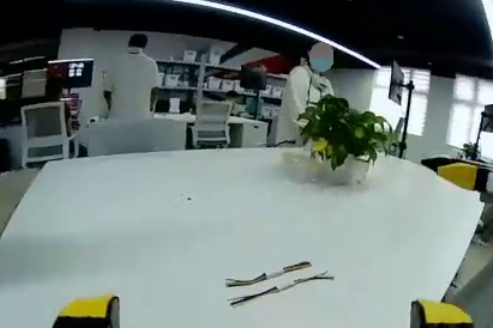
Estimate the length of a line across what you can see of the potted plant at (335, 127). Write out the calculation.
True size ≈ 31.0 cm
Edges: (313, 104), (371, 163)
Apparent size = sqrt((371 - 313)^2 + (163 - 104)^2) = 83 px
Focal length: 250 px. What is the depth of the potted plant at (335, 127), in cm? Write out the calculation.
Depth = focal length * true size / apparent size = 250 * 31.0 / 83 = 93.4 cm
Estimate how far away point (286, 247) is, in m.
0.493
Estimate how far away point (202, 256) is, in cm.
42.6
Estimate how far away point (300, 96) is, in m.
1.698
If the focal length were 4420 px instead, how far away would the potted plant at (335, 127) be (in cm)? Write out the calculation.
Depth = focal length * true size / apparent size = 4420 * 31.0 / 83 = 1650.8 cm
